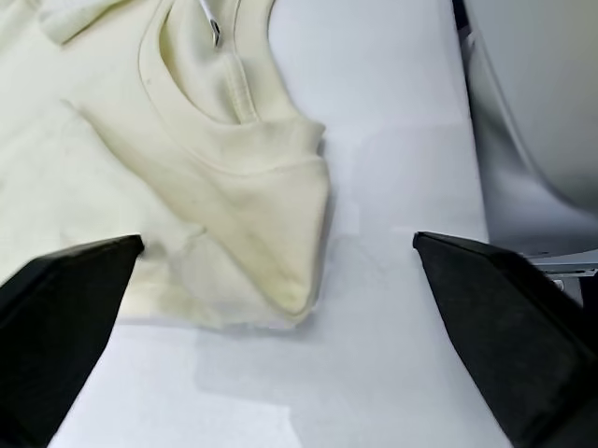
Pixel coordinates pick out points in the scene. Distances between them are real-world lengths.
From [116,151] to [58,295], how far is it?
103 millimetres

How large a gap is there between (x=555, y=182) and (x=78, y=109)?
8.72 inches

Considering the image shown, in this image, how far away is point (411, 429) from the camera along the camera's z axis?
93 mm

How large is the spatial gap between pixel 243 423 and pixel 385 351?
61 mm

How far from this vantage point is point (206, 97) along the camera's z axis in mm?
131

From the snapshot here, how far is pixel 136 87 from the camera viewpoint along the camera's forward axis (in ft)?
0.49

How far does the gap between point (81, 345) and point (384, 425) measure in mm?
94

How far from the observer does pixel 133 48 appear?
6.74 inches

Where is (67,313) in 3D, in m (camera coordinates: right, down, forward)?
(-0.053, 0.018, 0.066)

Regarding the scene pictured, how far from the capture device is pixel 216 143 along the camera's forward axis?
0.12m

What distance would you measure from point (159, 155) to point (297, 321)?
0.10 metres

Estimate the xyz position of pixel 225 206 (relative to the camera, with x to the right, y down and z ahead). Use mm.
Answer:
(-29, -12, 115)

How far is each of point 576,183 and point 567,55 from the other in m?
0.04

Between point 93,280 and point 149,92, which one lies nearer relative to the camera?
point 93,280

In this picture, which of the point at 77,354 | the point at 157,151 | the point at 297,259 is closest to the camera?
the point at 77,354

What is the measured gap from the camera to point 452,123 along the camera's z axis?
11.7 cm

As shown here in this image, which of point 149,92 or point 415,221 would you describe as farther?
point 149,92

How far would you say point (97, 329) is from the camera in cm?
7.7

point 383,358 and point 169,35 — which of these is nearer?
point 383,358

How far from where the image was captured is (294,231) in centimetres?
10.1

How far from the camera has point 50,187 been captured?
0.466 feet

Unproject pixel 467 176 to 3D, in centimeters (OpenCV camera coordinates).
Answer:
(6.6, -2.3, 11.0)

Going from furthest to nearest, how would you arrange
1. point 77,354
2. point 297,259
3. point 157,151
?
1. point 157,151
2. point 297,259
3. point 77,354
